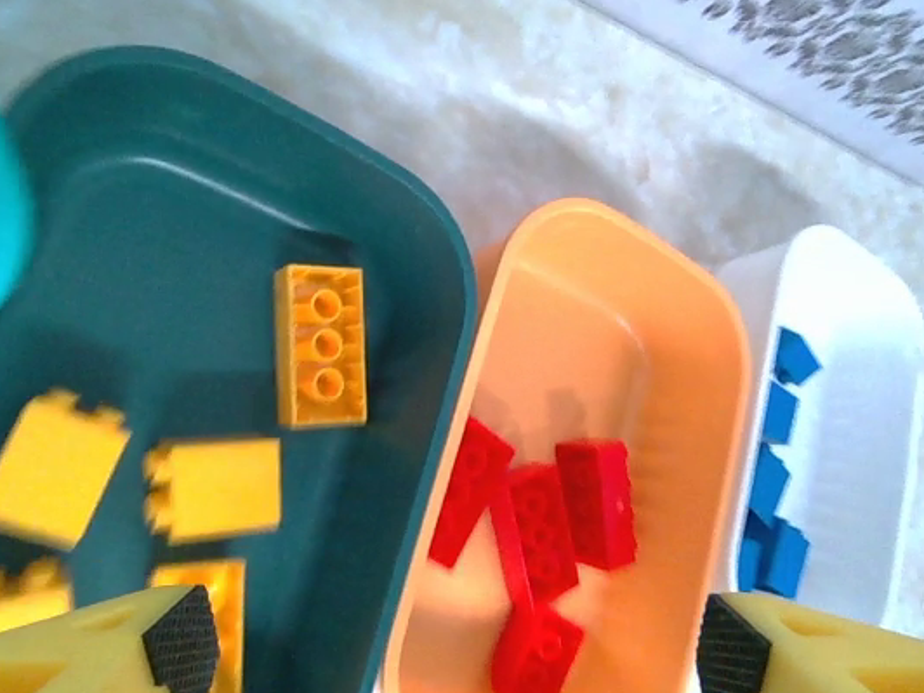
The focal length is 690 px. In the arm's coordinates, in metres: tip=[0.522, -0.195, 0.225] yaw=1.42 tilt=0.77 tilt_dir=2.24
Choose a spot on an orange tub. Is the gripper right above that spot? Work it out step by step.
Orange tub: at (603, 336)
Where the gripper would land: (184, 505)
Offset right in the image ≈ 0.224 m
Offset up in the image ≈ 0.079 m
Image right, in the arm's axes = (cos(yaw), sin(yaw)) = (cos(1.42), sin(1.42)) = (0.150, 0.989)
Image up, in the arm's axes = (-sin(yaw), cos(yaw)) = (-0.989, 0.150)
Move = offset right * image right + offset up * image up = 0.224 * (0.150, 0.989) + 0.079 * (-0.989, 0.150) = (-0.045, 0.233) m
New position = tip + move = (0.522, -0.195) + (-0.045, 0.233) = (0.477, 0.038) m
Length of the move = sqrt((-0.045)^2 + 0.233^2) = 0.237 m
Lined up (within 0.02 m)? 0.237 >= 0.02, so no
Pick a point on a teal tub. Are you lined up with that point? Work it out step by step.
Teal tub: at (171, 179)
Where the gripper would land: (184, 505)
Offset right in the image ≈ -0.005 m
Offset up in the image ≈ 0.124 m
Image right, in the arm's axes = (cos(yaw), sin(yaw)) = (cos(1.42), sin(1.42)) = (0.150, 0.989)
Image up, in the arm's axes = (-sin(yaw), cos(yaw)) = (-0.989, 0.150)
Move = offset right * image right + offset up * image up = -0.005 * (0.150, 0.989) + 0.124 * (-0.989, 0.150) = (-0.123, 0.014) m
New position = tip + move = (0.522, -0.195) + (-0.123, 0.014) = (0.399, -0.181) m
Length of the move = sqrt((-0.123)^2 + 0.014^2) = 0.124 m
Lined up (within 0.02 m)? 0.124 >= 0.02, so no
